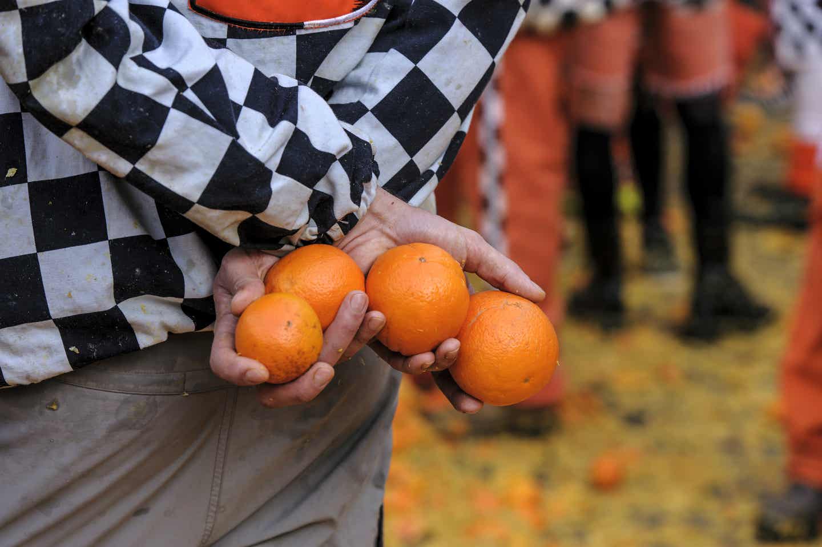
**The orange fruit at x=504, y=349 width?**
7.8 centimetres

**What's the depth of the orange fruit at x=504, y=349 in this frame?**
92.2 centimetres

